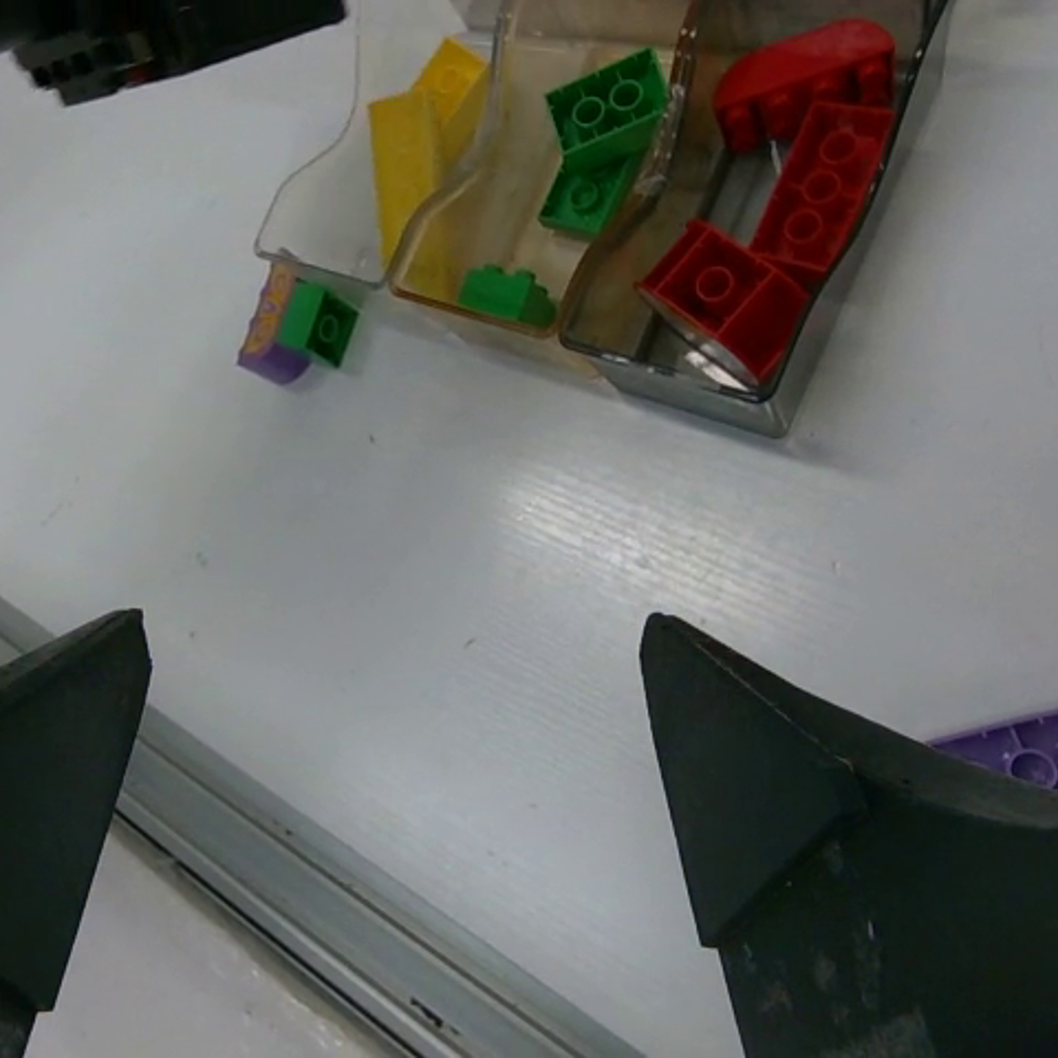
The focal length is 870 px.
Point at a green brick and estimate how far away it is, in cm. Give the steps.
Pixel: (609, 111)
Edges: (597, 70), (625, 156)
Span in the image = √((625 - 597)² + (156 - 70)²) = 90 px
Actual span ≈ 3.8 cm
Distance from the camera = focal length · actual span / span in the image = 870 · 3.8 / 90 = 36.7 cm
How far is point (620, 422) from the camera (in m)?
0.364
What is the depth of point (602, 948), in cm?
33.1
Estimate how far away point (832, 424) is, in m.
0.324
